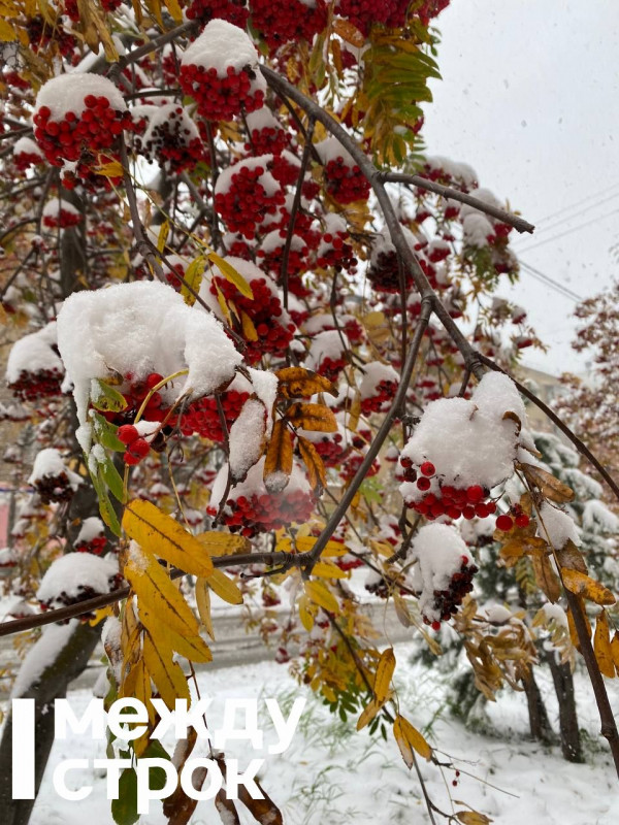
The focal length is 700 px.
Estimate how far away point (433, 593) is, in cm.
61.7
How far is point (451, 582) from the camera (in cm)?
60.7
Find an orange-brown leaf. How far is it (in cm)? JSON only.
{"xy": [278, 458], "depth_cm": 45.4}
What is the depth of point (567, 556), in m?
0.435
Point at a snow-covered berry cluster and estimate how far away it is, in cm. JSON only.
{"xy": [463, 451], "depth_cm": 44.6}
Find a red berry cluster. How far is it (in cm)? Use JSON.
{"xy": [267, 512], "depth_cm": 56.4}
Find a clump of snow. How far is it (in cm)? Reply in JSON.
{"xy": [142, 339], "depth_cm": 42.6}
